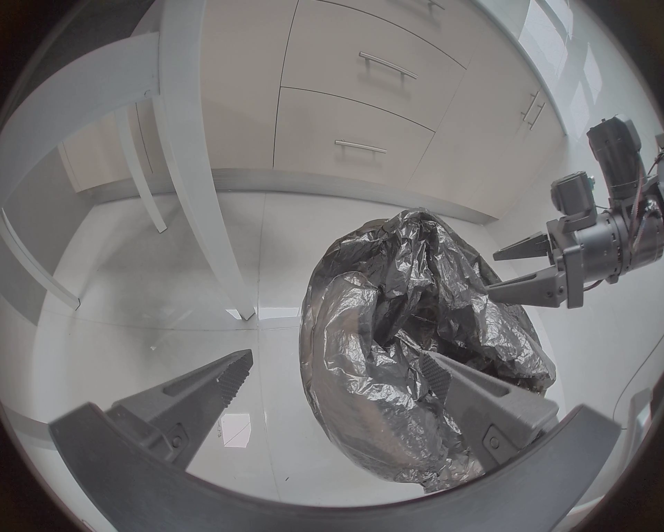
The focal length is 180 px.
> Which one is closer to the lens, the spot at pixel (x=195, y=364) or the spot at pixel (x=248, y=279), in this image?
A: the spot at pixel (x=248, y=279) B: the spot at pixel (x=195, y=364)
B: the spot at pixel (x=195, y=364)
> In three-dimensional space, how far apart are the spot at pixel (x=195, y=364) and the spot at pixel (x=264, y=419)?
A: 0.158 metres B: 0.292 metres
A: 0.158 metres
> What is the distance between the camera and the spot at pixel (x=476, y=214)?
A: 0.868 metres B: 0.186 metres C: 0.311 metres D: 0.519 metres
A: 0.868 metres
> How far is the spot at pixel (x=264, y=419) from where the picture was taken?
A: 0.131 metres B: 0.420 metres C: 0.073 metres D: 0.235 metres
D: 0.235 metres
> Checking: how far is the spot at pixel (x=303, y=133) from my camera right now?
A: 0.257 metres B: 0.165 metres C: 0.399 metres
C: 0.399 metres
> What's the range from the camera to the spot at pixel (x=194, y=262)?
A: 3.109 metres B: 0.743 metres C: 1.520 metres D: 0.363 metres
D: 0.363 metres
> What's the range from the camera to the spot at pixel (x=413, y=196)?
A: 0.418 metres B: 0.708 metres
B: 0.708 metres
